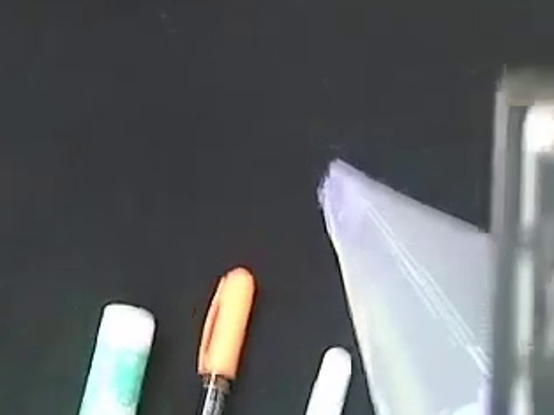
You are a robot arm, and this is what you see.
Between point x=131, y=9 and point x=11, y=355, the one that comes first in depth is point x=11, y=355.
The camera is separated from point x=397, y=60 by 0.333 m.
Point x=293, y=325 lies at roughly 0.298 m from the camera.
